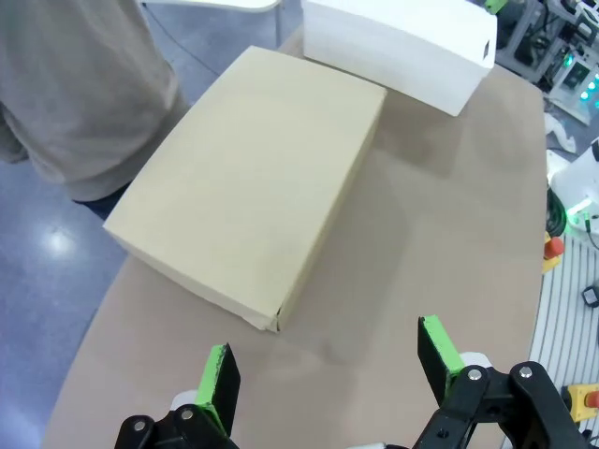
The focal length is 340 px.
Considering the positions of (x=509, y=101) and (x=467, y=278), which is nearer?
(x=467, y=278)

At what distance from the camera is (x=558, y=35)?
5.195 ft

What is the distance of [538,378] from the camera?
7.8 cm

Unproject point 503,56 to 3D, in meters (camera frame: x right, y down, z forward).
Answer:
(1.451, -1.373, 1.936)

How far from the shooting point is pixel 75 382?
0.364 m

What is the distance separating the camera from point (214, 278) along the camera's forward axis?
0.312 m

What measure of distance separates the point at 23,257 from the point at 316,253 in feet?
5.419

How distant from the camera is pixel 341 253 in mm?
462

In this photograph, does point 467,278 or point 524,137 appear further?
point 524,137

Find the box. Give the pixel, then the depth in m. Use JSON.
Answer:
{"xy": [247, 178], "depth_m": 0.355}

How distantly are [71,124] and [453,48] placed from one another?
59.6cm

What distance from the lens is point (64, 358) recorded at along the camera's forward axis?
3.722 ft

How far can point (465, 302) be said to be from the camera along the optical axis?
1.470 ft

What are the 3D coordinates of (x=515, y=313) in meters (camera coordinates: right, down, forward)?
(0.321, 0.110, 0.445)

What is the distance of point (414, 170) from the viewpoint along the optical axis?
525mm

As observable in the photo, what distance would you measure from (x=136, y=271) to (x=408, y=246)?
15.32 inches

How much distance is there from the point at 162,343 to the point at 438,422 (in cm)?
40.3

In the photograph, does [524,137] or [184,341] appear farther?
[524,137]
